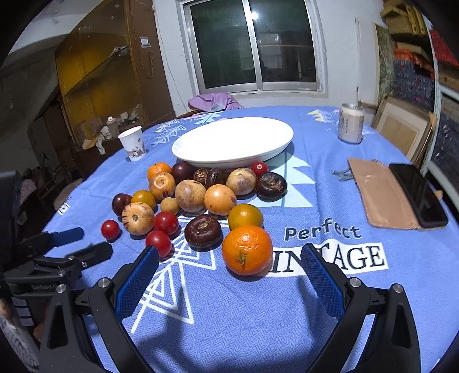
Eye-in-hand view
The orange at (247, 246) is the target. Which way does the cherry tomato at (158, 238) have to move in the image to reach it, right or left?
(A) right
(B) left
A
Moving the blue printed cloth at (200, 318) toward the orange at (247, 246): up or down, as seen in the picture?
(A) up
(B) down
A
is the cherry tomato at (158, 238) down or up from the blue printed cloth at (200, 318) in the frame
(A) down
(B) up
B
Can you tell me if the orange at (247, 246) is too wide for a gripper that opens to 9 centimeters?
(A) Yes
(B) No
B
